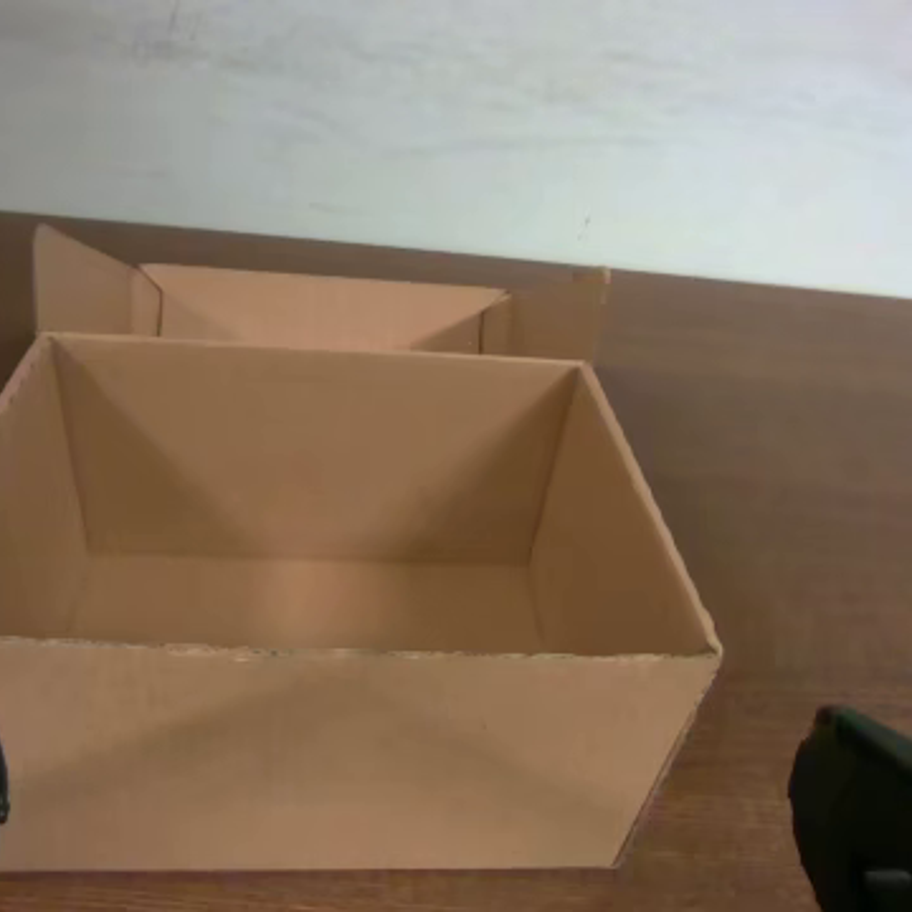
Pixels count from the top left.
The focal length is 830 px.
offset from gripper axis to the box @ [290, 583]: Left by 49 millimeters and down by 119 millimeters.
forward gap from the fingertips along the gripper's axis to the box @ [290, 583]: 204 millimeters.
